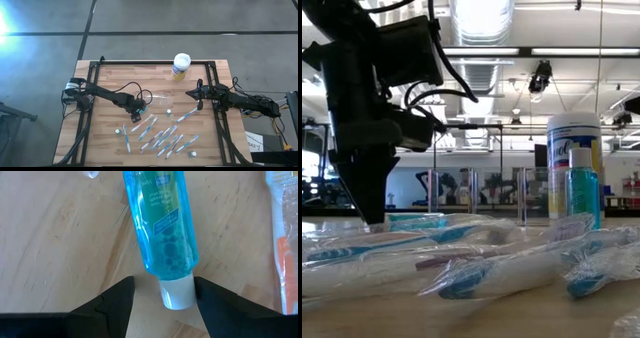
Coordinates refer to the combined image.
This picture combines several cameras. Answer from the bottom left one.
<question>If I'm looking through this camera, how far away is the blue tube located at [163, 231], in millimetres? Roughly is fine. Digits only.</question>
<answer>89</answer>
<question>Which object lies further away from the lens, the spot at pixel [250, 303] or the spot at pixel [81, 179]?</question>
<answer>spot at pixel [81, 179]</answer>
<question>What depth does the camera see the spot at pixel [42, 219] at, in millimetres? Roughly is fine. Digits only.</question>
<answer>114</answer>
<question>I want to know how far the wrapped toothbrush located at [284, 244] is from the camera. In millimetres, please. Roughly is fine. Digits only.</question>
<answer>122</answer>
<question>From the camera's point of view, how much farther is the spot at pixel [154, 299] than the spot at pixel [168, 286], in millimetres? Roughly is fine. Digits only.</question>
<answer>27</answer>
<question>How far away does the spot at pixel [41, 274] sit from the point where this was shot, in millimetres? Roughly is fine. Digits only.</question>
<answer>118</answer>
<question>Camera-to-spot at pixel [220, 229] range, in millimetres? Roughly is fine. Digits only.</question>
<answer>125</answer>
